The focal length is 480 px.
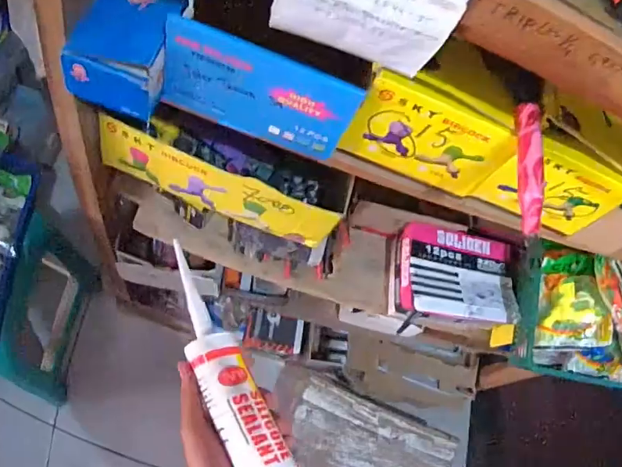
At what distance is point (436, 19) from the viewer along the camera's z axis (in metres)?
0.262

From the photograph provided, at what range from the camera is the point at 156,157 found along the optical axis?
0.560 meters

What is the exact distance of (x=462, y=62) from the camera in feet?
1.296

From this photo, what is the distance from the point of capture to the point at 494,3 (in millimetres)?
242

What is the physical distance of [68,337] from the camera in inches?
42.44

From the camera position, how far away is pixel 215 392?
14.49 inches

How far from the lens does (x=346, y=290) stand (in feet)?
2.403

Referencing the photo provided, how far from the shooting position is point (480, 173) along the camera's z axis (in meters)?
0.454

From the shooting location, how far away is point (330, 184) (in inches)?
27.19
